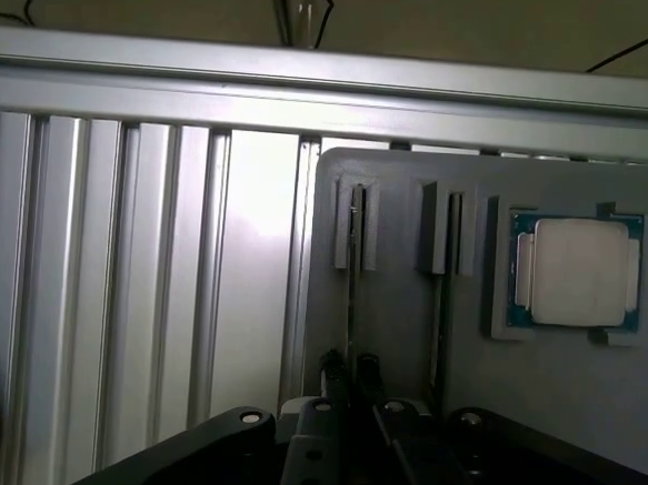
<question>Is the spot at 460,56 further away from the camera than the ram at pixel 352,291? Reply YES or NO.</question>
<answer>YES</answer>
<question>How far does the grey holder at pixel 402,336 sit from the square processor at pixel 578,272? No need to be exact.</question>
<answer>72 millimetres</answer>
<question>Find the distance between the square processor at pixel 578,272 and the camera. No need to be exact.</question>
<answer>171 millimetres</answer>
